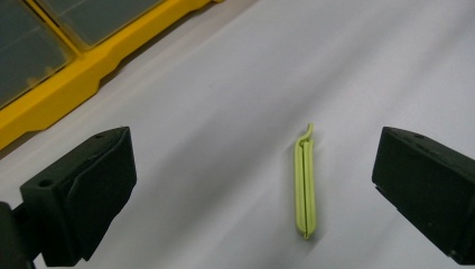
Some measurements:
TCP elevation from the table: 4.2 cm
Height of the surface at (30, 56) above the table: 4.3 cm
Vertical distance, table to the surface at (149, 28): 1.8 cm
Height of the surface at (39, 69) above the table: 3.3 cm
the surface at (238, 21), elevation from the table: 0.0 cm
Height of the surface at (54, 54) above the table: 3.7 cm
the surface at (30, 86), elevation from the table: 2.6 cm
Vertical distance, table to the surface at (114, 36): 2.5 cm
